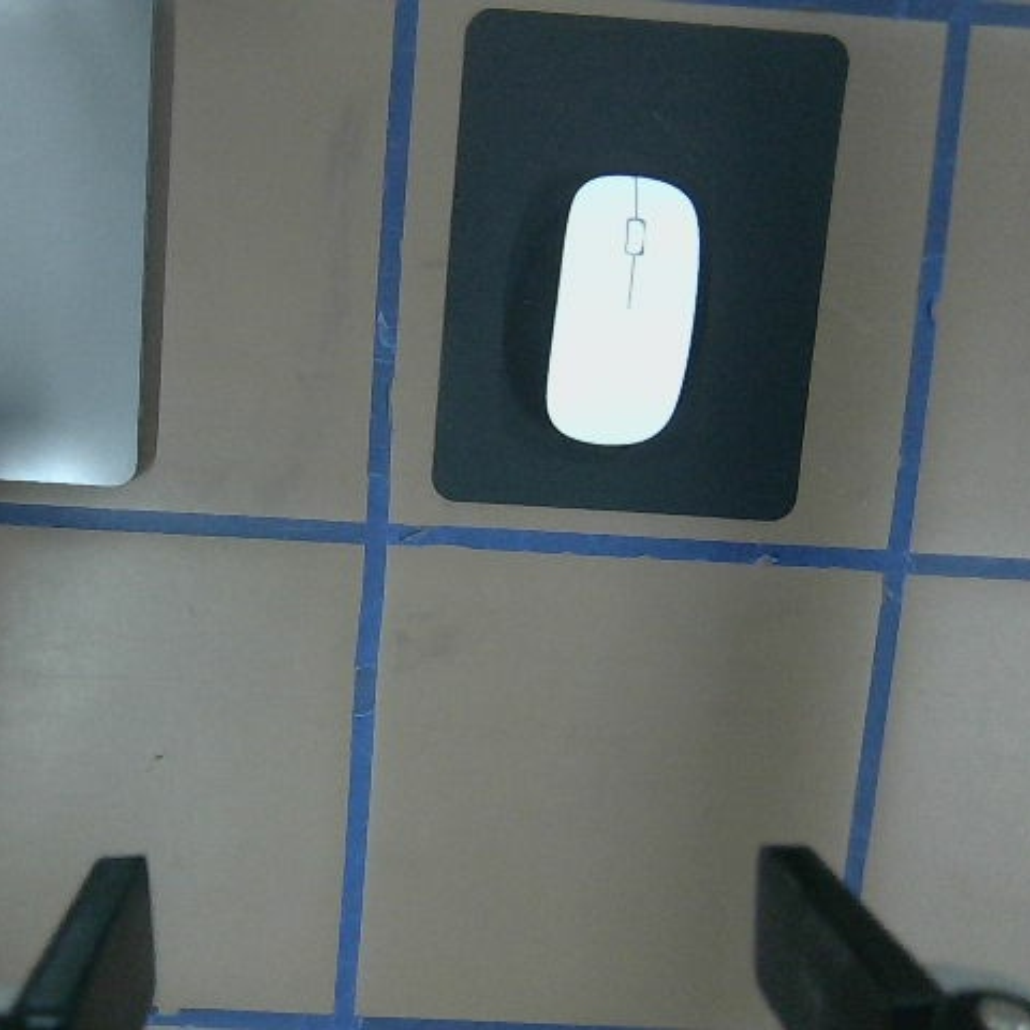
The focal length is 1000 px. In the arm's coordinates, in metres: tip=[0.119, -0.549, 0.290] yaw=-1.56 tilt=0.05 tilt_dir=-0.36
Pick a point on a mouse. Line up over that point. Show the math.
Mouse: pixel (629, 258)
Spot straight below the gripper: (390, 601)
Error right in the image ≈ 0.102 m
Error up in the image ≈ 0.145 m
Image right, in the arm's axes = (cos(yaw), sin(yaw)) = (cos(-1.56), sin(-1.56)) = (0.011, -1.000)
Image up, in the arm's axes = (-sin(yaw), cos(yaw)) = (1.000, 0.011)
Move = error right · image right + error up · image up = 0.102 · (0.011, -1.000) + 0.145 · (1.000, 0.011) = (0.146, -0.100) m
Goal = tip + move = (0.119, -0.549) + (0.146, -0.100) = (0.265, -0.649) m
Distance to move = √(0.146² + (-0.100)²) = 0.177 m
Lined up before moving (within 0.02 m)? 0.177 ≥ 0.02, so no
